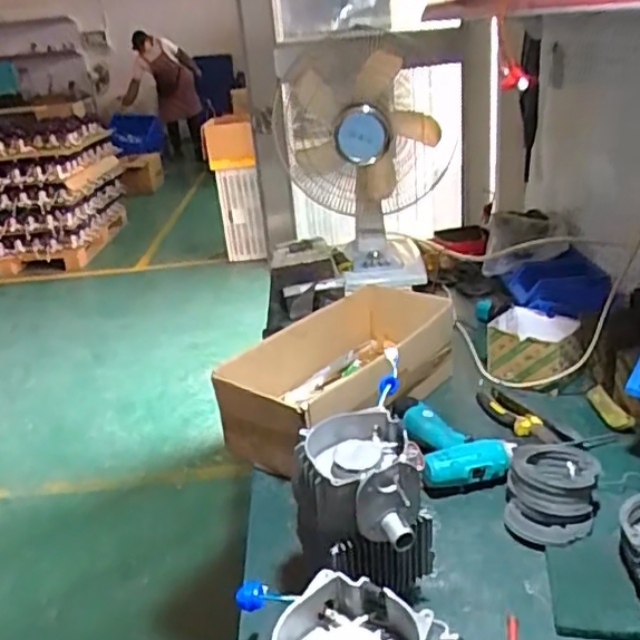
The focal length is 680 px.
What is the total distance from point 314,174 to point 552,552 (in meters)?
1.07

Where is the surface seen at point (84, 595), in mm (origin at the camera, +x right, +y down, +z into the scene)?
(-630, 737, 1818)

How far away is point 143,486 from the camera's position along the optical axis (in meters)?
2.25

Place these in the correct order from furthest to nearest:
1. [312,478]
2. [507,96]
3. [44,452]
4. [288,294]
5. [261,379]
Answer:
1. [44,452]
2. [507,96]
3. [288,294]
4. [261,379]
5. [312,478]

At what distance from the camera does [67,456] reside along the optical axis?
239.0 cm

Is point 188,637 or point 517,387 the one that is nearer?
point 517,387

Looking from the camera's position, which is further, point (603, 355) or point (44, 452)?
point (44, 452)

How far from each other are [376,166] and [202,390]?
1.43 m

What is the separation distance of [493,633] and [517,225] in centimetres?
112.4

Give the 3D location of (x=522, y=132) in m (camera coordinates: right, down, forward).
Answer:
(0.649, -0.602, 2.181)

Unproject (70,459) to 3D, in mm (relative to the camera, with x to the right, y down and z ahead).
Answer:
(-871, 489, 2378)

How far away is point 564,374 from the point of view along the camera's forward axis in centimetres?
113.9

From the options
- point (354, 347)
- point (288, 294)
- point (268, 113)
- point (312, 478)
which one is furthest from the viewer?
point (268, 113)

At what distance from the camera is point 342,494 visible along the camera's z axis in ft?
2.18

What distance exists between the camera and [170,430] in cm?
239.2

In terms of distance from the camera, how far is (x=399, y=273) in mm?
1669

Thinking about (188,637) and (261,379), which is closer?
(261,379)

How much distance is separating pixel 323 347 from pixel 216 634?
78.9cm

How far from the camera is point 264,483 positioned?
3.298ft

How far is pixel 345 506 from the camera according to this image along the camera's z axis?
0.67 metres

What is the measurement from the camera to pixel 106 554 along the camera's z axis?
201.7cm

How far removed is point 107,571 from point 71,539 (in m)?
0.20

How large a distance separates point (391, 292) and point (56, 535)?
1.43 metres
